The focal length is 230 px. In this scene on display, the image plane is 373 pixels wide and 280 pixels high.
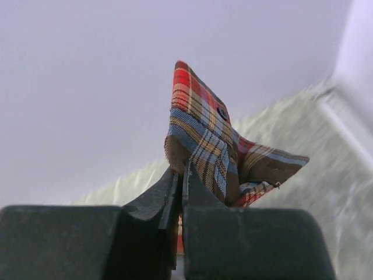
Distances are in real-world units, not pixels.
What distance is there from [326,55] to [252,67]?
16.0cm

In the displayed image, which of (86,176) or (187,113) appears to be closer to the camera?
(187,113)

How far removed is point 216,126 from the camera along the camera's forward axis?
15.9 cm

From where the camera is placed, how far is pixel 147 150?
0.509 metres

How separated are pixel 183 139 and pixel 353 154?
400 mm

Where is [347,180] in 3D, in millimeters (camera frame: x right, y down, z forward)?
(270, 72, 390)

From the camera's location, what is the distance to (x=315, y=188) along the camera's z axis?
0.402 meters

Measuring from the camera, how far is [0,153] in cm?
38.0

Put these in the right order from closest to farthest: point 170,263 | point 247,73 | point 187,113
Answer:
point 170,263, point 187,113, point 247,73

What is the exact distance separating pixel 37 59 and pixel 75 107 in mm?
93

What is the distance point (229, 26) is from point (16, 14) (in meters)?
0.249

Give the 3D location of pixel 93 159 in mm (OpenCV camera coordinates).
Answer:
(-203, 43, 477)

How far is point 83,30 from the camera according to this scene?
0.262 m

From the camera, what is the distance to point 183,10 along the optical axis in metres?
0.279

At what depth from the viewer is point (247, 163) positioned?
19.2cm

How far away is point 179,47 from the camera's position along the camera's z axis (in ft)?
1.054

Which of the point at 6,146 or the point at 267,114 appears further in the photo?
the point at 267,114
